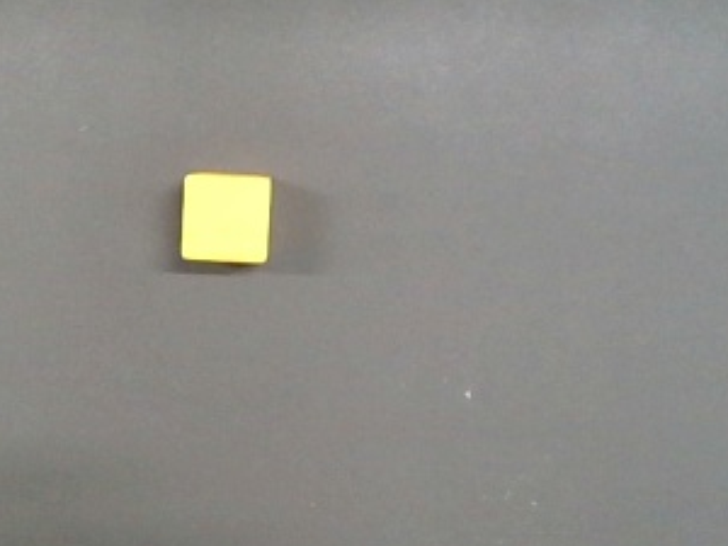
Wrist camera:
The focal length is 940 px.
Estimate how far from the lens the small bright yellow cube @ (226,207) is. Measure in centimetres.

From where the picture was taken, the small bright yellow cube @ (226,207) is about 55.3 cm away.

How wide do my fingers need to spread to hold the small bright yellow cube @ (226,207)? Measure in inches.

Edge to edge, the small bright yellow cube @ (226,207) spans 2.0 in.

